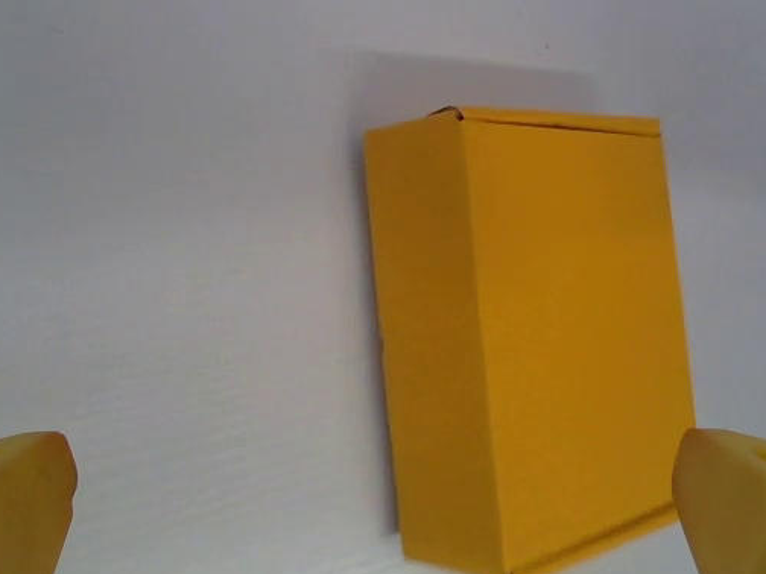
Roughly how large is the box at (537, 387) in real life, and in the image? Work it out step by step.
True size ≈ 14.3 cm
Opposite edges: (508, 111), (557, 568)
Size in pixels = √((557 − 508)² + (568 − 111)²) = 460 px
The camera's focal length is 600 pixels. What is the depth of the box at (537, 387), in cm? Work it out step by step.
Distance from the camera = focal length × true size / size in pixels = 600 × 14.3 / 460 = 18.7 cm
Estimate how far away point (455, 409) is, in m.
0.185
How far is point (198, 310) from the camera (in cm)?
18.6
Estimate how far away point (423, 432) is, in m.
0.194
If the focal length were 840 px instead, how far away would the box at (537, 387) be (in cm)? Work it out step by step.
Distance from the camera = focal length × true size / size in pixels = 840 × 14.3 / 460 = 26.1 cm
